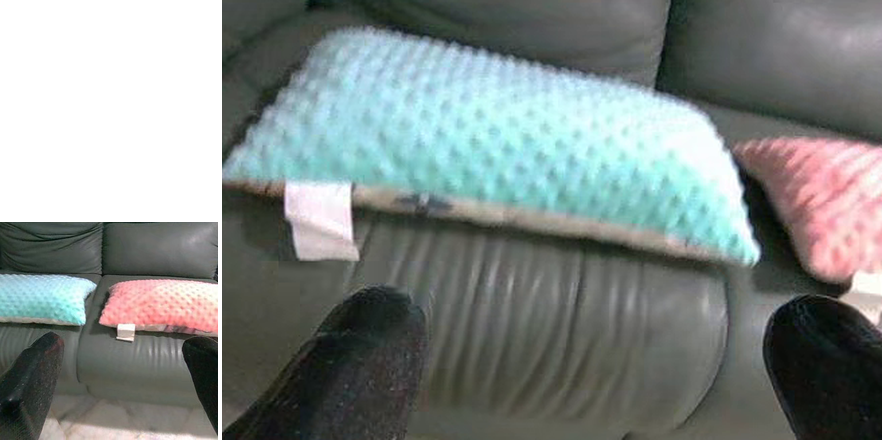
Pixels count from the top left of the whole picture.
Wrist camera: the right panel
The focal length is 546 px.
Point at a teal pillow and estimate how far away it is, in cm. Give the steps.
Pixel: (489, 143)
Endpoints: (272, 103), (738, 175)
Size in pixels = sqrt((738 - 272)**2 + (175 - 103)**2) = 472 px
Actual size ~ 39.9 cm
Depth = focal length * actual size / size in pixels = 546 * 39.9 / 472 = 46.2 cm
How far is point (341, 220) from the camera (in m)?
0.397
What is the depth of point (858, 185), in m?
0.541
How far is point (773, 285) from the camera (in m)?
0.516
